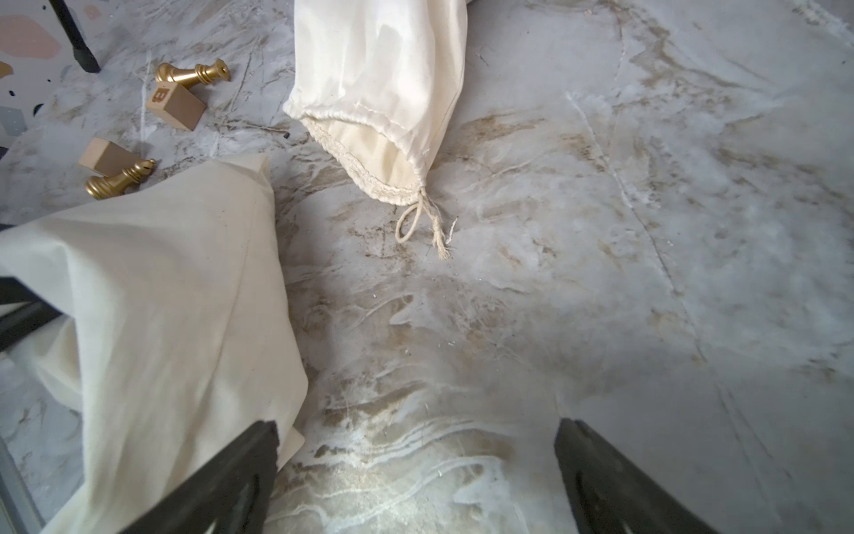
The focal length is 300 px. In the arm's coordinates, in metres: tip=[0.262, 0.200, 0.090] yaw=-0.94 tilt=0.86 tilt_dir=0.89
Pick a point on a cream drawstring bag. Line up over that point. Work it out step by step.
Cream drawstring bag: at (380, 52)
Where the gripper would land: (460, 414)
Gap right in the image ≈ -0.032 m
Gap up in the image ≈ 0.193 m
Image right, in the arm's axes = (cos(yaw), sin(yaw)) = (cos(-0.94), sin(-0.94)) = (0.590, -0.808)
Image up, in the arm's axes = (-sin(yaw), cos(yaw)) = (0.808, 0.590)
Move = gap right × image right + gap up × image up = -0.032 × (0.590, -0.808) + 0.193 × (0.808, 0.590) = (0.137, 0.140) m
New position = tip + move = (0.262, 0.200) + (0.137, 0.140) = (0.399, 0.340) m
Distance to move = √(0.137² + 0.140²) = 0.196 m
Lined up before the move (within 0.02 m)? 0.196 ≥ 0.02, so no
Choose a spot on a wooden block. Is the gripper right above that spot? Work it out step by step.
Wooden block: at (173, 103)
Where the gripper would land: (460, 414)
Gap right in the image ≈ -0.260 m
Gap up in the image ≈ 0.247 m
Image right, in the arm's axes = (cos(yaw), sin(yaw)) = (cos(-0.94), sin(-0.94)) = (0.590, -0.808)
Image up, in the arm's axes = (-sin(yaw), cos(yaw)) = (0.808, 0.590)
Move = gap right × image right + gap up × image up = -0.260 × (0.590, -0.808) + 0.247 × (0.808, 0.590) = (0.046, 0.356) m
New position = tip + move = (0.262, 0.200) + (0.046, 0.356) = (0.308, 0.556) m
Distance to move = √(0.046² + 0.356²) = 0.359 m
Lined up (within 0.02 m)? 0.359 ≥ 0.02, so no
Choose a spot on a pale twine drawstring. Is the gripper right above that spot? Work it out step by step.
Pale twine drawstring: at (425, 204)
Where the gripper would land: (460, 414)
Gap right in the image ≈ -0.018 m
Gap up in the image ≈ 0.120 m
Image right, in the arm's axes = (cos(yaw), sin(yaw)) = (cos(-0.94), sin(-0.94)) = (0.590, -0.808)
Image up, in the arm's axes = (-sin(yaw), cos(yaw)) = (0.808, 0.590)
Move = gap right × image right + gap up × image up = -0.018 × (0.590, -0.808) + 0.120 × (0.808, 0.590) = (0.086, 0.085) m
New position = tip + move = (0.262, 0.200) + (0.086, 0.085) = (0.348, 0.285) m
Distance to move = √(0.086² + 0.085²) = 0.121 m
Lined up (within 0.02 m)? 0.121 ≥ 0.02, so no
